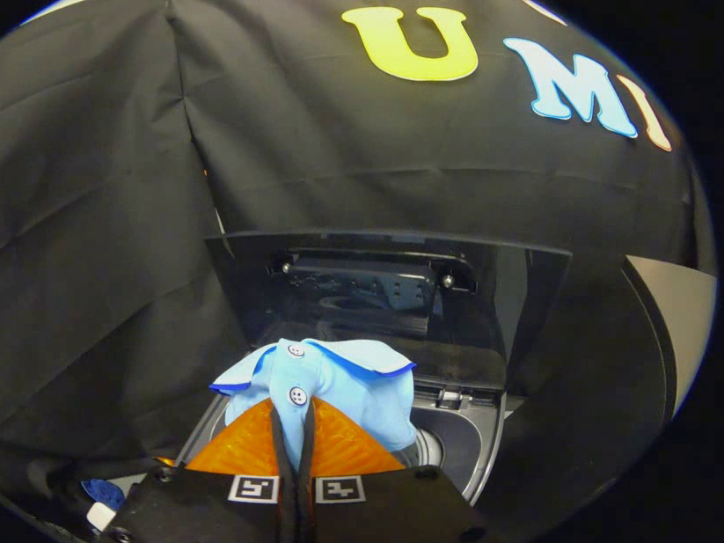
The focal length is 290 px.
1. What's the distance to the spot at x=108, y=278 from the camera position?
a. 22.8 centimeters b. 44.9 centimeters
b
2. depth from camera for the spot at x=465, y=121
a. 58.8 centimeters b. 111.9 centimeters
a
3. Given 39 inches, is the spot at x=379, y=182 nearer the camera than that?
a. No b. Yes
b
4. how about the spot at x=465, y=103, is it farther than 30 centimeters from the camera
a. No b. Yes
b
